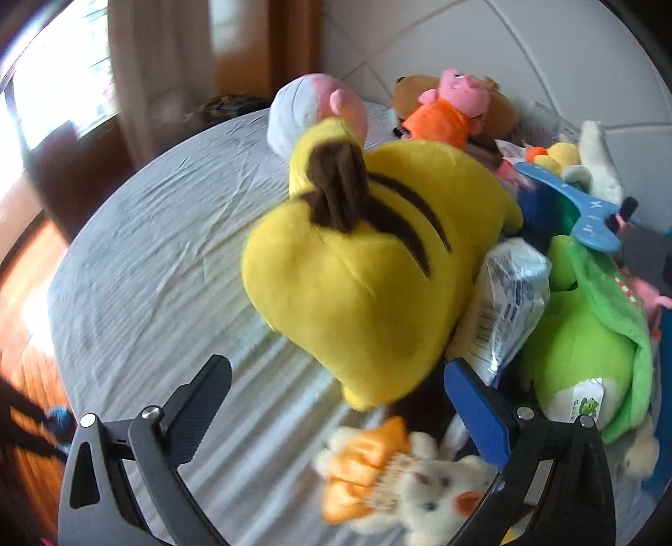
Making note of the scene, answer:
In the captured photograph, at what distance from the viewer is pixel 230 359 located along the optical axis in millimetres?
190

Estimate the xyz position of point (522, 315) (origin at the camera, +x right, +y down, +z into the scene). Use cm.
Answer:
(10.3, 1.7, 11.5)

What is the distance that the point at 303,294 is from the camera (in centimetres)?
11.5

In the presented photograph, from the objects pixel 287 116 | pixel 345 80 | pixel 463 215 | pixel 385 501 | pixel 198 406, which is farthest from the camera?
pixel 345 80

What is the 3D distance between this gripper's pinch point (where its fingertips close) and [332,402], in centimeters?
6.9

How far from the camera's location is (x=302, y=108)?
25.3 centimetres

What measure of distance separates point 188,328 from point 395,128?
0.50 meters

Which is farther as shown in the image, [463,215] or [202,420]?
[463,215]

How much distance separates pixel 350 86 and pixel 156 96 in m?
1.02

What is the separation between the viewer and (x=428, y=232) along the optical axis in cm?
12.5

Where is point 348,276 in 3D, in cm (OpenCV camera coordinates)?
(0.5, -0.3, 10.7)

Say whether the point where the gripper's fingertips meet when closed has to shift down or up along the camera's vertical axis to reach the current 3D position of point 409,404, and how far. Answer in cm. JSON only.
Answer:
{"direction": "down", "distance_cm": 4.9}

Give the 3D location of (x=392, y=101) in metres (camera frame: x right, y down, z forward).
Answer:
(0.134, -0.428, 0.485)

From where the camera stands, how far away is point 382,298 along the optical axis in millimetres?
108

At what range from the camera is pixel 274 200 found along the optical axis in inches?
12.07

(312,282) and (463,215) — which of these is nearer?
(312,282)

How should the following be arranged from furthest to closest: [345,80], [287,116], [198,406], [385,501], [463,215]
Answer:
[345,80], [287,116], [463,215], [385,501], [198,406]

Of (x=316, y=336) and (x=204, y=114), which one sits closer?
(x=316, y=336)

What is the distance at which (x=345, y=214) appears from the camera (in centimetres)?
11.3

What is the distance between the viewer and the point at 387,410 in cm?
17.3

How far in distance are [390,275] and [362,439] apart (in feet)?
0.34

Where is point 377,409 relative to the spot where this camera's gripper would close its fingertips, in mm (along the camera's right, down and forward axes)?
(31, 58, 43)

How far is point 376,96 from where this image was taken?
619 millimetres

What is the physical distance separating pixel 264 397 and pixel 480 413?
0.15 m

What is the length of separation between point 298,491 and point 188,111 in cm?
137.3

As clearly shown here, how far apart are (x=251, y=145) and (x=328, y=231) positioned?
40.1cm

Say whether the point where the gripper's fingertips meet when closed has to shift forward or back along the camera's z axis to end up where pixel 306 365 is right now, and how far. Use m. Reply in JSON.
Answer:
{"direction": "forward", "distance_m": 0.061}
